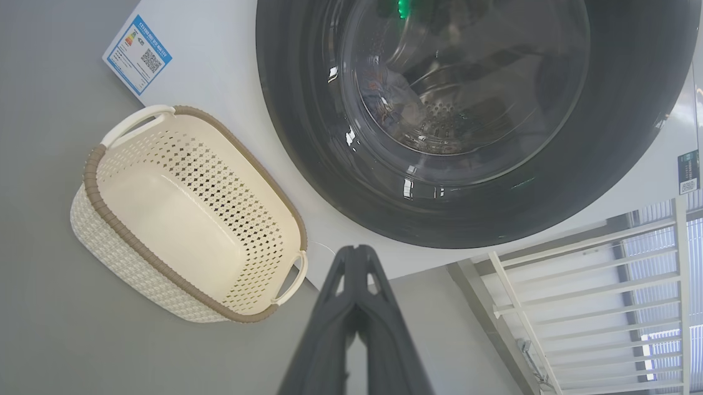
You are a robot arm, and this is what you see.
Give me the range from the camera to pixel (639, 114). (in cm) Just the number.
30.2
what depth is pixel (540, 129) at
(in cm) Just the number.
38.4
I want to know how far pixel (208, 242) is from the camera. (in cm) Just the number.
53.6
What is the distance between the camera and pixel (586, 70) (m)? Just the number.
0.330
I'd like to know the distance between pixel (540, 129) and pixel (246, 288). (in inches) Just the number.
19.2
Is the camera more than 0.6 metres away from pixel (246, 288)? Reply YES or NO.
NO
